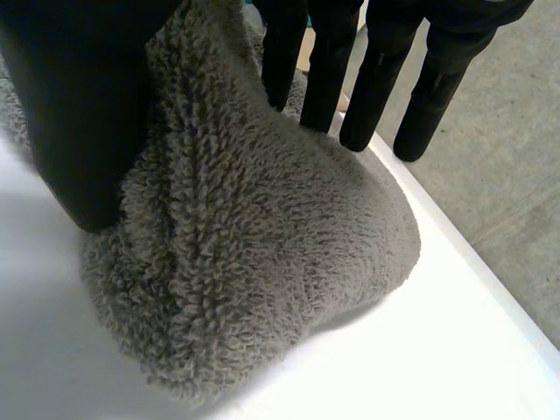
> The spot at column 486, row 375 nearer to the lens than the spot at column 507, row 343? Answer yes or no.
Yes.
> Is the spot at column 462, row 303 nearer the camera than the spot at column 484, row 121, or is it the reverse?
The spot at column 462, row 303.
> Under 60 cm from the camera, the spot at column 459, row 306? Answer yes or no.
Yes.
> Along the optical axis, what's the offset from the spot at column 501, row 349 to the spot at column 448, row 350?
-7.9 cm.
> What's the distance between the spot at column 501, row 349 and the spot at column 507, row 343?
3.3 cm.
